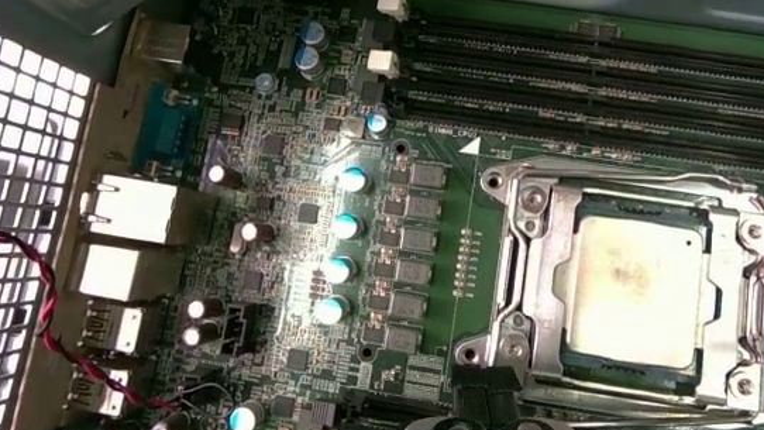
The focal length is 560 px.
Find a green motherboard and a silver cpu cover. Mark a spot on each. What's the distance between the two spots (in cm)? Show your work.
Green motherboard: pixel (292, 133), depth ≈ 18.9 cm
Silver cpu cover: pixel (636, 272), depth ≈ 16.9 cm
Gap in the image plane ≈ 11.8 cm
Depth gap = 18.9 - 16.9 = 2.0 cm
Distance = √(gap in the image plane² + depth gap²) = √(11.8² + 2.0²) = 12.0 cm
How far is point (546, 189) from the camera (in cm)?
17.7
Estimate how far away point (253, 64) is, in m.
0.19
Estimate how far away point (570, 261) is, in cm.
17.2
